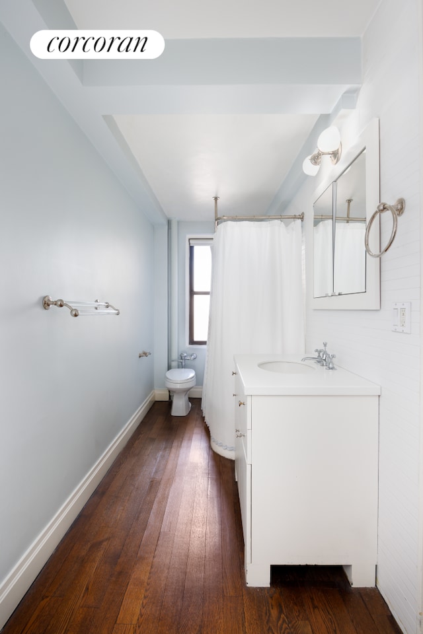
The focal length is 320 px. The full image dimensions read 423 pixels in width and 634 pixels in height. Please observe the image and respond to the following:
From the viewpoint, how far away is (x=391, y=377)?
1.22 meters

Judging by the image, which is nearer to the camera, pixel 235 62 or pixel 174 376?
pixel 235 62

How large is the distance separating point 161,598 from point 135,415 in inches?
74.8

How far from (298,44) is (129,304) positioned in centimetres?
217

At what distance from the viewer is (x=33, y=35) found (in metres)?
1.15

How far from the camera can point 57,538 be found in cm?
153

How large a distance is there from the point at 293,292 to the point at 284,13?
1.61 m

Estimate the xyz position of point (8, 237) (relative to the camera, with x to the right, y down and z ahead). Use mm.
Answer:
(-771, -303, 1217)

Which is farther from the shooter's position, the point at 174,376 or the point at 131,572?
the point at 174,376

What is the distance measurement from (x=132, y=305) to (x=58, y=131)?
1.63 meters

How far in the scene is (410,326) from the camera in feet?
3.56

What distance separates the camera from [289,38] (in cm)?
149

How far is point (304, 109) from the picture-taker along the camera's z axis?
171 cm

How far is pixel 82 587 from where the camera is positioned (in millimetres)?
1305

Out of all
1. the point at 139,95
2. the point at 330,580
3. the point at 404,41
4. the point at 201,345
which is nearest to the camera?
the point at 404,41

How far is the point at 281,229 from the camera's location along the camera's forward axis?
2.50 m

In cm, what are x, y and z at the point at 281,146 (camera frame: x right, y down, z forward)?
(50, -123, 229)

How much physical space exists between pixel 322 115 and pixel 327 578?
2.38m

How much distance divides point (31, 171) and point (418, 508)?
1929 millimetres

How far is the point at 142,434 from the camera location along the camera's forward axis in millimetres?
2916

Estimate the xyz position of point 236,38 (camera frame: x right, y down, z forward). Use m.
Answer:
(0.12, -1.30, 1.49)

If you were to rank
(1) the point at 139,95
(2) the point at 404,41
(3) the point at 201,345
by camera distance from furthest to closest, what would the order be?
(3) the point at 201,345
(1) the point at 139,95
(2) the point at 404,41

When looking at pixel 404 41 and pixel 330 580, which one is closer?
pixel 404 41
